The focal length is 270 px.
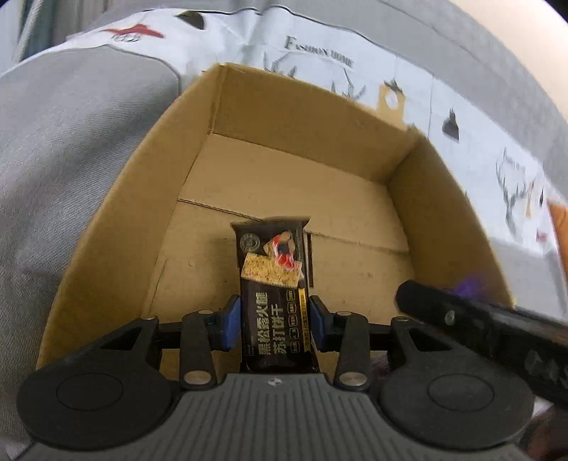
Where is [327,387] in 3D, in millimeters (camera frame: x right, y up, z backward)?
(12, -37, -57)

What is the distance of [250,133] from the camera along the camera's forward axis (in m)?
0.317

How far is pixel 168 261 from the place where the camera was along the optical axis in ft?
0.664

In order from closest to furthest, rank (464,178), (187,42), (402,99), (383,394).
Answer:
(383,394) < (187,42) < (402,99) < (464,178)

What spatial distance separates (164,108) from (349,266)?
0.222 metres

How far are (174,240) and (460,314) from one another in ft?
0.692

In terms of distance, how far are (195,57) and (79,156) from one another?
205 mm

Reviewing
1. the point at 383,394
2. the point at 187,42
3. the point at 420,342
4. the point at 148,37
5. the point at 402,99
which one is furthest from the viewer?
the point at 402,99

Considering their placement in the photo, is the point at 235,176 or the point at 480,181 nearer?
the point at 235,176

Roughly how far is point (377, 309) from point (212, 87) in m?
0.285

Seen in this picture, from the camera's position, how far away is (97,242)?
9.8 cm

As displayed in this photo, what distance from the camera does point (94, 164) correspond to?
116 millimetres

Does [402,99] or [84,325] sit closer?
[84,325]

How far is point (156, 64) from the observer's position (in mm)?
170

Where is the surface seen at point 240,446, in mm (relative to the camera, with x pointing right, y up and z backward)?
(-7, -40, -39)

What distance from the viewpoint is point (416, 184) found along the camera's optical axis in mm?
302

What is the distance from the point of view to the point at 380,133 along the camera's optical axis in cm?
29.9

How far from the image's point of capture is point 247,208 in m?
0.262

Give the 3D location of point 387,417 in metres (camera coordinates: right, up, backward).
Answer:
(0.024, -0.040, -0.045)

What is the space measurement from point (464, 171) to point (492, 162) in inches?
5.41

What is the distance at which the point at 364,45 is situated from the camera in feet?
1.229

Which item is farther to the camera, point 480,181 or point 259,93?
point 480,181

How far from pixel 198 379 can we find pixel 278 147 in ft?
1.030
